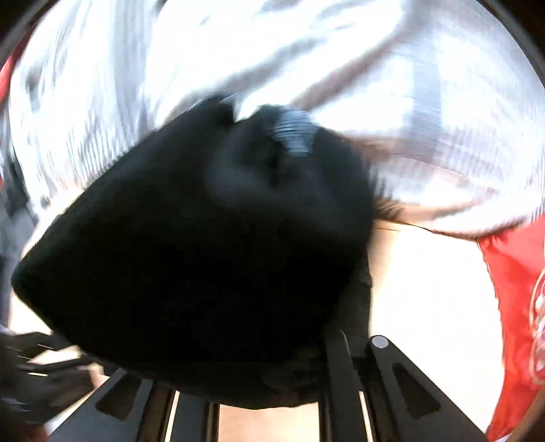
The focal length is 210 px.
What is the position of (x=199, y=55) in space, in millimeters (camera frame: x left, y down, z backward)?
(66, -170, -143)

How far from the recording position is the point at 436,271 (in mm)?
199

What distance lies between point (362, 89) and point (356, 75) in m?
0.01

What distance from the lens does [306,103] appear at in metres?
0.17

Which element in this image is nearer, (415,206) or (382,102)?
(382,102)

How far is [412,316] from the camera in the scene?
0.17 meters

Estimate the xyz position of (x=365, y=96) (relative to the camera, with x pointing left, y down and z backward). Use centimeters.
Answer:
(-9.4, -12.8, -15.5)

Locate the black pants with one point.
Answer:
(204, 265)

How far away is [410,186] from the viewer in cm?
20.6

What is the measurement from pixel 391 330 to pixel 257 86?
277 millimetres

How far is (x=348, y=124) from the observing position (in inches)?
6.94

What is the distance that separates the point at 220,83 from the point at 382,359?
236 millimetres

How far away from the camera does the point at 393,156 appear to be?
0.624 feet

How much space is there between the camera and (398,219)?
244mm

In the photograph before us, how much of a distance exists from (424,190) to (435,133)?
7.5 centimetres

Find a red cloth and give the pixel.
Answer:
(517, 306)

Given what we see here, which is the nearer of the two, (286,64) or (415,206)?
(286,64)

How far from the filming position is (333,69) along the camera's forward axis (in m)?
0.14
